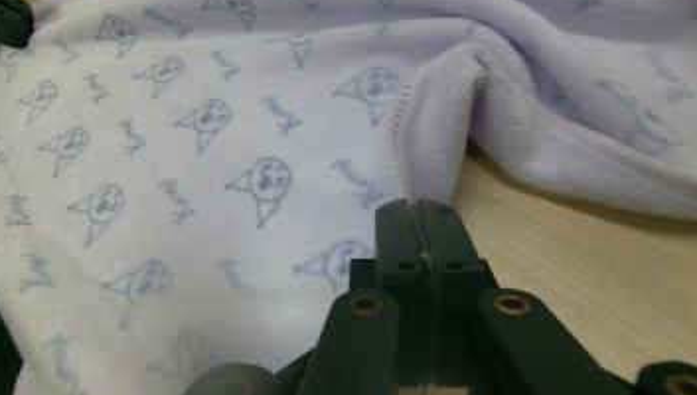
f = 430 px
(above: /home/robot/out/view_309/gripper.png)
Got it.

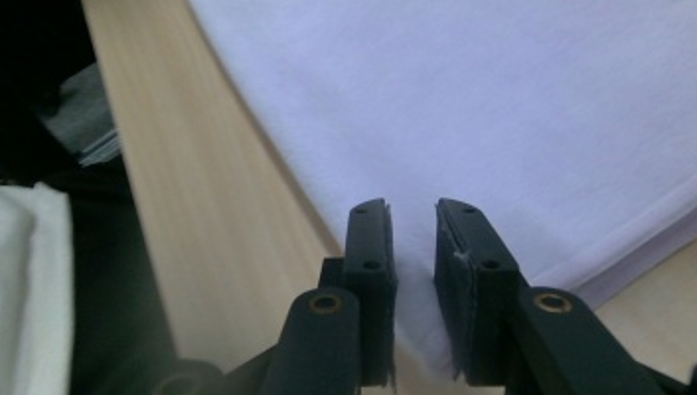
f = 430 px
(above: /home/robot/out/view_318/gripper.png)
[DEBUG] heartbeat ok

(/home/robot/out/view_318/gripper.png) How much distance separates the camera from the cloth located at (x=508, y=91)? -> 0.178 metres
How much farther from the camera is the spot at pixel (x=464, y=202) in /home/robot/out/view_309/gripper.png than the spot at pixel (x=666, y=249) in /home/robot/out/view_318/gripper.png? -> 0.034 metres
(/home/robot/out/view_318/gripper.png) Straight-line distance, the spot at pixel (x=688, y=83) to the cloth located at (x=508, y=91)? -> 0.065 metres
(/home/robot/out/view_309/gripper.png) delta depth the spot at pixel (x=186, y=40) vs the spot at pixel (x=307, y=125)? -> 0.049 metres
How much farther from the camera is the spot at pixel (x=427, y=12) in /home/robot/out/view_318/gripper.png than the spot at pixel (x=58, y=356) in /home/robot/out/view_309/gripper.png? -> 0.078 metres
